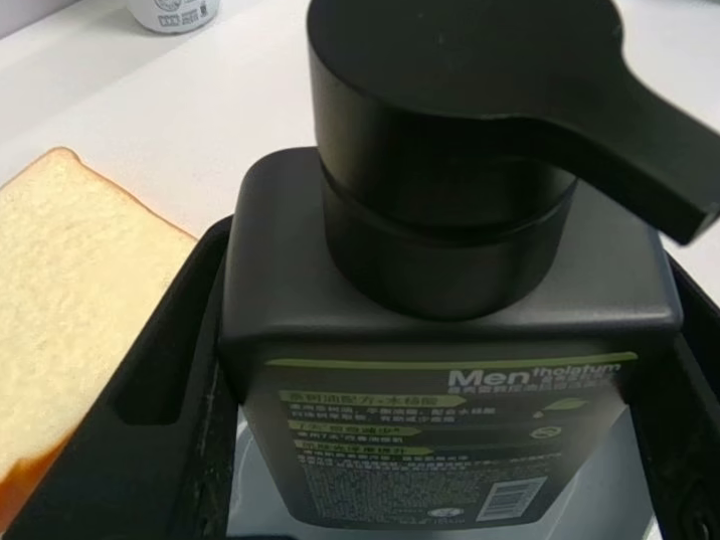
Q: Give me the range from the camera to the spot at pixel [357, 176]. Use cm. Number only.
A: 7.2
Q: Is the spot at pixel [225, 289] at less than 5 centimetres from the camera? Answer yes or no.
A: No.
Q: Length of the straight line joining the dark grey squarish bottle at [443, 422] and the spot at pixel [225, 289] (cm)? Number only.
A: 4.2
